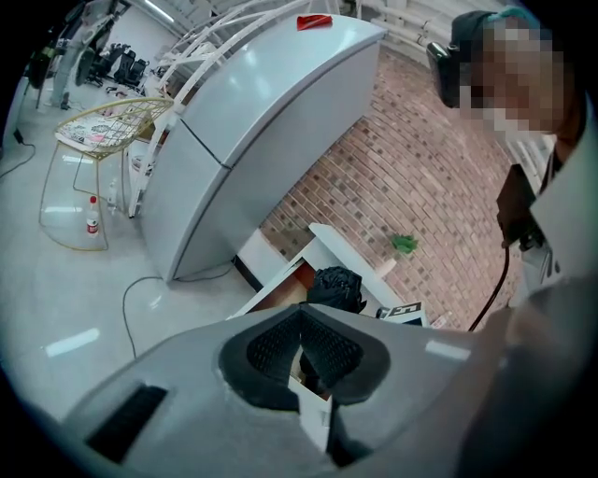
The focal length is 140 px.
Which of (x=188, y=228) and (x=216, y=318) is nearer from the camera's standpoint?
(x=188, y=228)

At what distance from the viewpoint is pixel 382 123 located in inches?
28.53

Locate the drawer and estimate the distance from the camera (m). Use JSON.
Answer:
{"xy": [281, 295], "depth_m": 0.427}

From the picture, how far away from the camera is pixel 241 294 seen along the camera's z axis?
89.8cm

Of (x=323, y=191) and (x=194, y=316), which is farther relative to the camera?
(x=323, y=191)

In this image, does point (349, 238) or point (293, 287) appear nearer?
point (293, 287)

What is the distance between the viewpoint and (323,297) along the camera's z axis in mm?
220

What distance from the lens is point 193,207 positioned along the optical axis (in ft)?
1.355

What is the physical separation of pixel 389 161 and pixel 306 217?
65.1 cm

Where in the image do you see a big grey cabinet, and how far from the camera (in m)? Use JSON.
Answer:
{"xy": [252, 121], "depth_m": 0.325}

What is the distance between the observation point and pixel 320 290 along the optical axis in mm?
231

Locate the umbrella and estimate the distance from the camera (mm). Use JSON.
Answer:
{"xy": [335, 288], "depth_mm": 219}

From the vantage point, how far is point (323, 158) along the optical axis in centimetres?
85.9

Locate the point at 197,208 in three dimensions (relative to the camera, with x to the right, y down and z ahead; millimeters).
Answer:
(-340, -94, 414)

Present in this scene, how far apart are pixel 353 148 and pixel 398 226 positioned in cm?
57.2

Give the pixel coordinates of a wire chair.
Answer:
[93, 131]

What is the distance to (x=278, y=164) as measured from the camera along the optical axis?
57.7cm

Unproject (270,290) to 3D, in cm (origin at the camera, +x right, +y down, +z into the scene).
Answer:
(-6.6, 12.9, 31.9)

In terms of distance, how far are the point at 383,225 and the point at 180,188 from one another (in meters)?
1.038

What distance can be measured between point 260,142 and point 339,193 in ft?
1.948

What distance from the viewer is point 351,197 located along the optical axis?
835 mm
